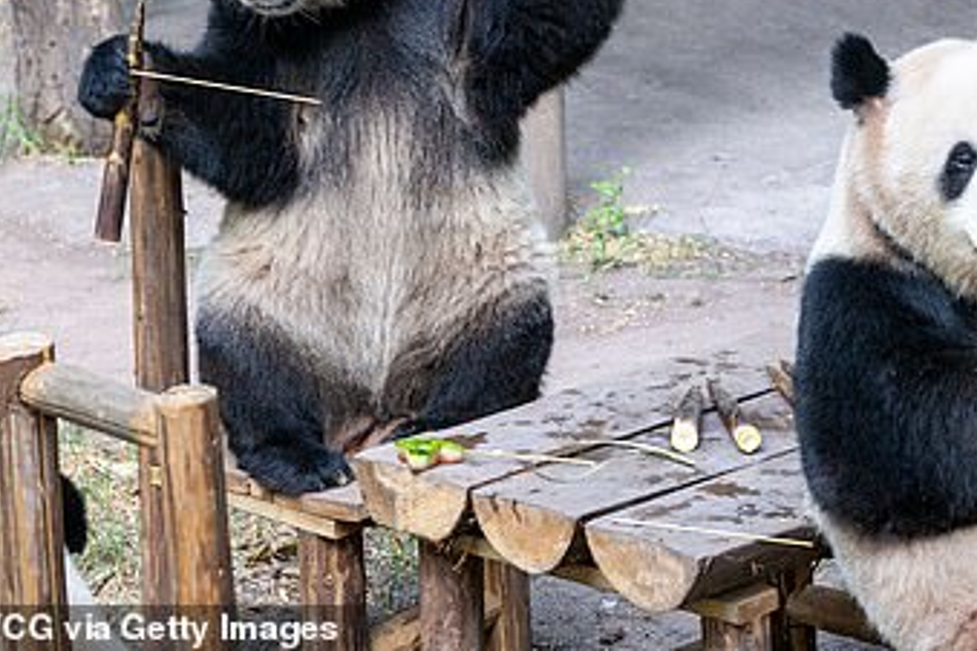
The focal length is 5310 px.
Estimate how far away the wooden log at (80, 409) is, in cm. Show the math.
Endpoints: (22, 381), (158, 428)
Physical span ≈ 22.0 cm
Span in pixels = √((158 - 22)² + (428 - 381)²) = 144 px
Distance from the camera = focal length × physical span / span in pixels = 5310 × 22.0 / 144 = 811.2 cm
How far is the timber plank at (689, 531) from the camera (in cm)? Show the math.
Endpoints: (602, 576), (807, 502)
Physical span ≈ 34.4 cm
Span in pixels = √((807 - 602)² + (576 - 502)²) = 218 px
Distance from the camera = focal length × physical span / span in pixels = 5310 × 34.4 / 218 = 837.9 cm
